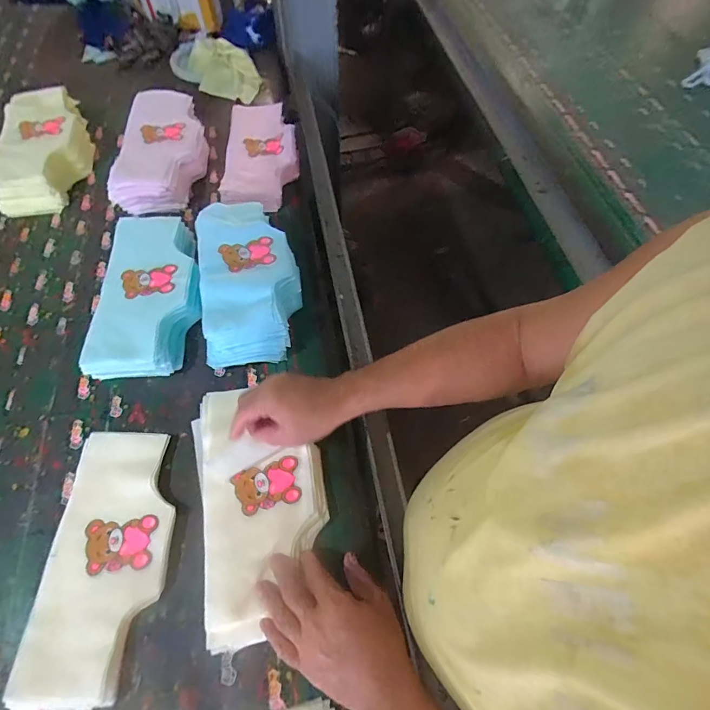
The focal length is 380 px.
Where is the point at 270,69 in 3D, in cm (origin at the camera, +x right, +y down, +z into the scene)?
(-22.2, -75.5, 101.7)

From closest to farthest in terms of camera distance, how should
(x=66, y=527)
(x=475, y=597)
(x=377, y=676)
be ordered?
(x=475, y=597) → (x=377, y=676) → (x=66, y=527)

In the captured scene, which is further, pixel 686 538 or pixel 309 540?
pixel 309 540

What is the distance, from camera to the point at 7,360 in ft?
2.006

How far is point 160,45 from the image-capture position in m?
1.091

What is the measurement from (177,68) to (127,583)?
3.963 ft

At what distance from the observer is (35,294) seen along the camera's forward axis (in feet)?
2.224

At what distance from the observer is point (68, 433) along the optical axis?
0.559m

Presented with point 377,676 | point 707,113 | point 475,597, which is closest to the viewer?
point 475,597

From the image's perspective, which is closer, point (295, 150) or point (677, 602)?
point (677, 602)

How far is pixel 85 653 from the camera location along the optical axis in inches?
16.62

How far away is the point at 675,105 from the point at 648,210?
453 millimetres

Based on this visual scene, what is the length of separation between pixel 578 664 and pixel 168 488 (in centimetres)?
47.5

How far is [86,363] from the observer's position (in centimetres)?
55.4

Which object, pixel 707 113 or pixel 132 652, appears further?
pixel 707 113

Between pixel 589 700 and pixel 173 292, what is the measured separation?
2.116ft

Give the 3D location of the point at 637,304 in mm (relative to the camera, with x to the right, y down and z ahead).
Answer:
(191, -34, 260)

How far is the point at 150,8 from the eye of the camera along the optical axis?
42.83 inches

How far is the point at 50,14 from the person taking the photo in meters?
1.217

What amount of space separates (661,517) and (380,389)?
28.1 cm

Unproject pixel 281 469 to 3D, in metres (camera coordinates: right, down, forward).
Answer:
(-0.098, 0.153, 0.512)

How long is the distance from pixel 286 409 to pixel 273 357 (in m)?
0.169

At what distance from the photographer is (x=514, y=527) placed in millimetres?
295
